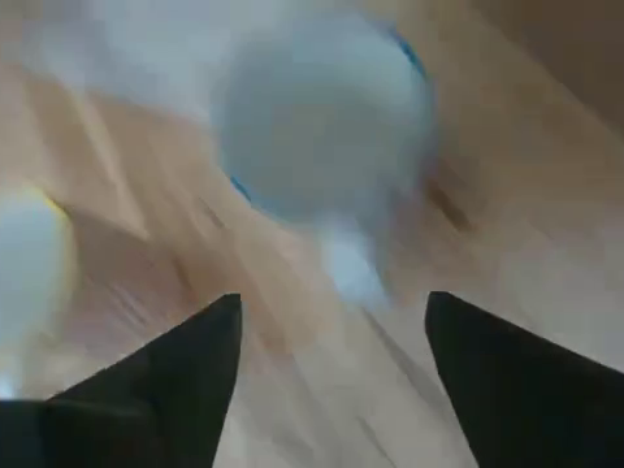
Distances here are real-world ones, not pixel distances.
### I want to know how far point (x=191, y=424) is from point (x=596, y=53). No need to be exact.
About 11 in

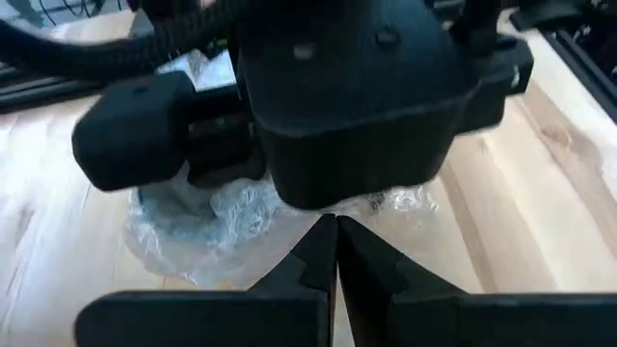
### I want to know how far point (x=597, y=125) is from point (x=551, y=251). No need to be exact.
About 5 in

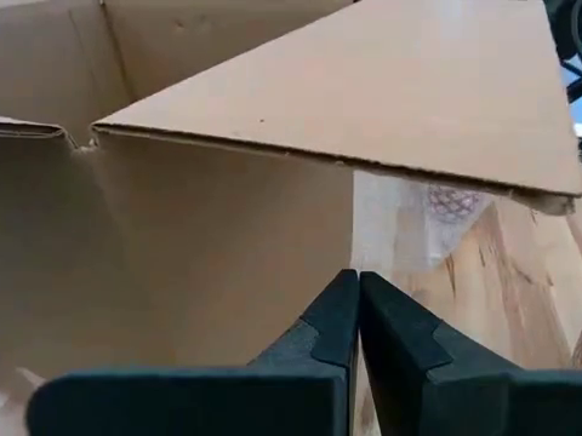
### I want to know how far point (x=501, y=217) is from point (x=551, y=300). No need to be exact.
About 6 in

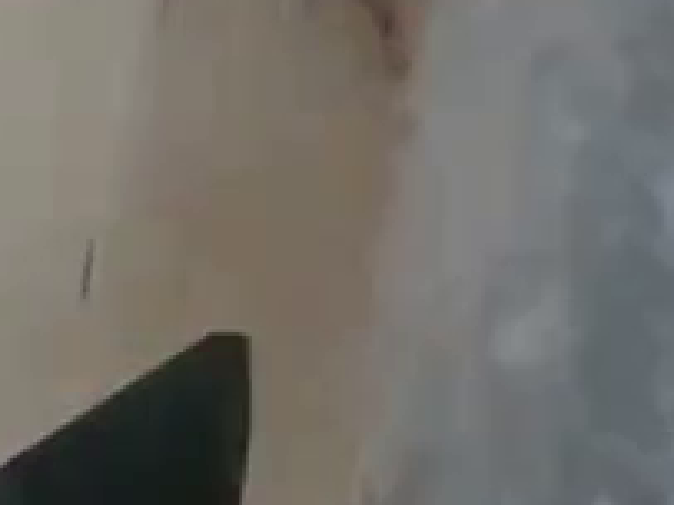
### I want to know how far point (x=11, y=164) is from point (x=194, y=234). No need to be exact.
About 1 in

